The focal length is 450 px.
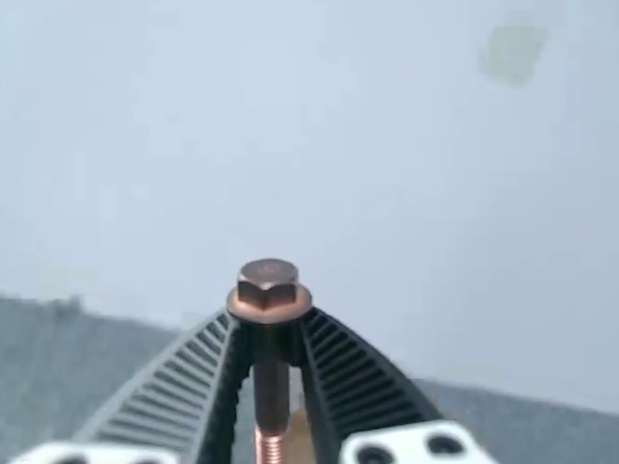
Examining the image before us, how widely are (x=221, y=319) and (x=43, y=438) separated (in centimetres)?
24.9

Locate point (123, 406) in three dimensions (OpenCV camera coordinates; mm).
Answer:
(-34, 32, 83)

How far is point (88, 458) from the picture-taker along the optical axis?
0.224 feet

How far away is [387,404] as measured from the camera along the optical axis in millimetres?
85

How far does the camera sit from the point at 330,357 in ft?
0.32

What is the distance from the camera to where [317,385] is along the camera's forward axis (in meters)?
0.09

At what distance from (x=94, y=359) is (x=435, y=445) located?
1.155 feet

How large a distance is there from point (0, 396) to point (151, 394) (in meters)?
0.29

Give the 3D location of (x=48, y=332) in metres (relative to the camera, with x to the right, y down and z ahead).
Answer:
(-0.217, 0.083, 0.377)

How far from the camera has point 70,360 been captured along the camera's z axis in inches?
13.90

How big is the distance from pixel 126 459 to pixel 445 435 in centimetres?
5.0

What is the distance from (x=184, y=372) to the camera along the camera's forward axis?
0.09 metres

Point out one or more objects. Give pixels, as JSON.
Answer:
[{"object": "bolt", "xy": [267, 289]}]

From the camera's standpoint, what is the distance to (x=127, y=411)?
0.08 meters

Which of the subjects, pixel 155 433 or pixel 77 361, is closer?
pixel 155 433

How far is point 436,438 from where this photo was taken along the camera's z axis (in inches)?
2.87
